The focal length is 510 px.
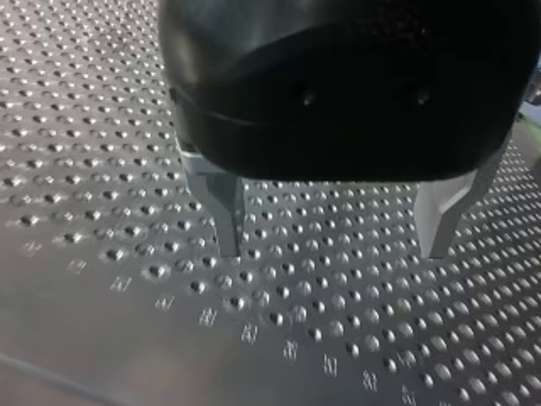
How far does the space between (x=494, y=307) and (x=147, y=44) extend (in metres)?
0.342

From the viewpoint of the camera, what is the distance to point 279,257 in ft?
0.916

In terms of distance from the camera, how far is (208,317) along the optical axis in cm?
22.7

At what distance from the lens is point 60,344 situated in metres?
0.191

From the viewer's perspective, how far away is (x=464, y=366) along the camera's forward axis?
0.264 meters

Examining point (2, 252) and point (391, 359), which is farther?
point (391, 359)

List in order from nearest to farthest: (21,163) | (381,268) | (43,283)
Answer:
1. (43,283)
2. (21,163)
3. (381,268)

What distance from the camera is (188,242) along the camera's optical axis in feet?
0.859

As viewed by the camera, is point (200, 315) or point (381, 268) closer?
point (200, 315)

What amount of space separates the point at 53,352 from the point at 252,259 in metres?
0.110

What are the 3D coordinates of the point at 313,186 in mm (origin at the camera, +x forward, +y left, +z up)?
(356, -30, 11)

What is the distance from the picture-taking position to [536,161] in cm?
61.6

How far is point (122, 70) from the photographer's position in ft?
1.279

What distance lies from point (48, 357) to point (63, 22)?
0.316 m

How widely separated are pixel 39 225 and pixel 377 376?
0.168 m

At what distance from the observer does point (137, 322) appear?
0.694 feet

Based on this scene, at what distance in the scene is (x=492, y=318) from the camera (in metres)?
0.310

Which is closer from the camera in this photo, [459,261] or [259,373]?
[259,373]

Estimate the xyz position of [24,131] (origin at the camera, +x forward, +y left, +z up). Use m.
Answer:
(0.287, 0.133, 0.039)

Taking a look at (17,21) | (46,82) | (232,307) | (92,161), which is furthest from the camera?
(17,21)

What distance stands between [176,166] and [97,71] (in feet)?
0.373

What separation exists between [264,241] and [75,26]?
0.260 m

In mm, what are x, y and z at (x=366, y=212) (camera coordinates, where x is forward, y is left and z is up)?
(356, -67, -6)
